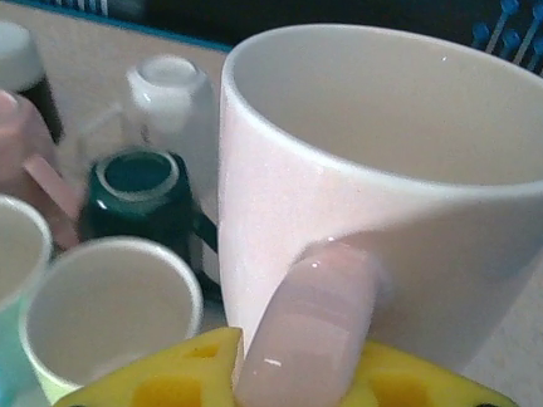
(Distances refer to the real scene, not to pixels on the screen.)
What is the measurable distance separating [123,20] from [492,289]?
2.330ft

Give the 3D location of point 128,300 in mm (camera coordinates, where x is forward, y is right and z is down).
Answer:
(262, -75, 51)

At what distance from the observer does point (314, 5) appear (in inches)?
24.13

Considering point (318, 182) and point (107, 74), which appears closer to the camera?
point (318, 182)

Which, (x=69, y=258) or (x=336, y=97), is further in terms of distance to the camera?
(x=69, y=258)

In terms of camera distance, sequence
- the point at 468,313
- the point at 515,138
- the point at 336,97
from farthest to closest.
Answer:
the point at 336,97 → the point at 515,138 → the point at 468,313

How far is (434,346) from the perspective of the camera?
9.9cm

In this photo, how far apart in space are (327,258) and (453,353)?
43mm

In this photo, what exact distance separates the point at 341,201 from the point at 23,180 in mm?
308

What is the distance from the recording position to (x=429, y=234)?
7.9 centimetres

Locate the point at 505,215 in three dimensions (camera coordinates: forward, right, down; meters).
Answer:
(0.078, 0.037, 0.002)

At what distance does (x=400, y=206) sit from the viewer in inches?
3.00

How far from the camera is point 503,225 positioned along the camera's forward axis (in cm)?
8.0

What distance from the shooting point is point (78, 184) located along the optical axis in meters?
0.43

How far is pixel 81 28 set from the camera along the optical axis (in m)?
0.64

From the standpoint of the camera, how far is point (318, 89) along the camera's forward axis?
0.448ft

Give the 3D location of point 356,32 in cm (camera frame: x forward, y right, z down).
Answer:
(13.1, 2.3, -4.7)

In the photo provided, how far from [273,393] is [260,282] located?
3.6 centimetres

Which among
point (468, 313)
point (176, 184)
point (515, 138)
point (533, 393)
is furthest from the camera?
point (533, 393)

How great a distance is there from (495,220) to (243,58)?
2.56 inches

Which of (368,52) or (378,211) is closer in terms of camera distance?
(378,211)

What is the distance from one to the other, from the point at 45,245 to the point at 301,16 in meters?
0.48

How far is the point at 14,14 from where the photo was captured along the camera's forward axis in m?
0.64
